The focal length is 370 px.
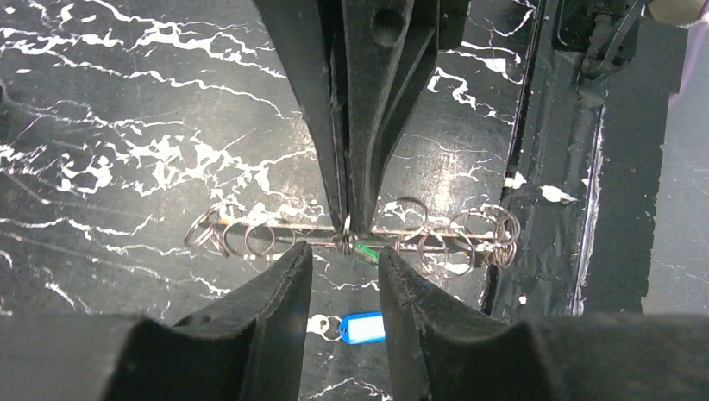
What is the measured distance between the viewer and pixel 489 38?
329mm

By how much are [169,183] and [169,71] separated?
0.319 feet

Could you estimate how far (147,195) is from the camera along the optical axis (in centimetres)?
29.3

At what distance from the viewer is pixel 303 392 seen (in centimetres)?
27.2

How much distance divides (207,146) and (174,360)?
28.3 cm

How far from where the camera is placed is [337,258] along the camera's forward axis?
0.952 ft

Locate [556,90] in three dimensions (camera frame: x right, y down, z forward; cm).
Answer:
(17.5, -9.5, 32.4)

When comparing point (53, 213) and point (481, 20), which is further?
point (481, 20)

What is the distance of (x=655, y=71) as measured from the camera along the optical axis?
0.328 meters

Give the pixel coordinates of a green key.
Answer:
[367,249]

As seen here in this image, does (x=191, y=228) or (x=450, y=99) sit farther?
(x=450, y=99)

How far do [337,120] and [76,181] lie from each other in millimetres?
279

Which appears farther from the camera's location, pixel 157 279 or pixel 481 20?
pixel 481 20

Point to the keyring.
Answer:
(423, 238)

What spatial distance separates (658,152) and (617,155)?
0.121 ft

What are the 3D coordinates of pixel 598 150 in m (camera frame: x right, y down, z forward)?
(0.205, -0.042, 0.314)

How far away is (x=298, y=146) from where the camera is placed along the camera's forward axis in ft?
0.999

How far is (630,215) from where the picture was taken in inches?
11.99

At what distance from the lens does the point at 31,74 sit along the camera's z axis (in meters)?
0.307
